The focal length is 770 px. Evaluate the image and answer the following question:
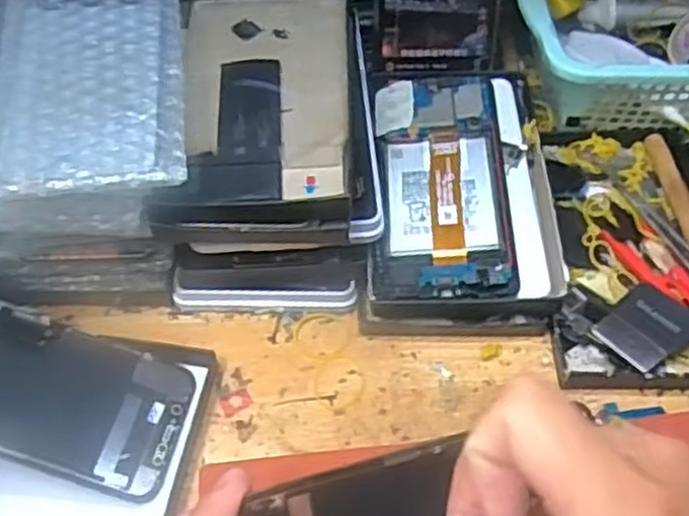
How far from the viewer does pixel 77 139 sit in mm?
342

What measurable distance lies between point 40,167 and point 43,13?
104 millimetres

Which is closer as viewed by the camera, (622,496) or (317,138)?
(622,496)

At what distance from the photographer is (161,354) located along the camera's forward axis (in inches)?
15.04

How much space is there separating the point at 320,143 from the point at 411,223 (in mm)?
67

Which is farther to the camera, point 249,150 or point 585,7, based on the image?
point 585,7

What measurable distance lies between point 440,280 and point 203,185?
126mm

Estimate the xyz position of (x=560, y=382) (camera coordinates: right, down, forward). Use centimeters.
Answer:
(10.9, 6.3, 38.9)

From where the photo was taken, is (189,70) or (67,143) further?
(189,70)

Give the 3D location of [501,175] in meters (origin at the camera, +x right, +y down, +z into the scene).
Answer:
(0.086, -0.045, 0.424)

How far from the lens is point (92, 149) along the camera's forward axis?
0.34 m

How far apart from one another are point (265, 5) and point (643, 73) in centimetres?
21.8

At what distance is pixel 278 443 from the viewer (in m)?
0.37

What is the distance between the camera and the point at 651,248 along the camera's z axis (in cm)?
42.3

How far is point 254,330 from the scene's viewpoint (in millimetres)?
410

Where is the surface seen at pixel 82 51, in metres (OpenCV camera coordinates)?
(-0.128, -0.101, 0.373)

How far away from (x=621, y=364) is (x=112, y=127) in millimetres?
273

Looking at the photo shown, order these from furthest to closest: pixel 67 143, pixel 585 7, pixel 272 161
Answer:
pixel 585 7 → pixel 272 161 → pixel 67 143

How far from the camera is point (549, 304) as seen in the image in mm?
396

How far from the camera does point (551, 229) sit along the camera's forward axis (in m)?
0.41

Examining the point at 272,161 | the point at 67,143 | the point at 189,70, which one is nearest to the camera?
the point at 67,143

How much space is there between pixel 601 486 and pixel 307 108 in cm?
25.5

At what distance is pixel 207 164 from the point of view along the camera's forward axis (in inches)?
14.76
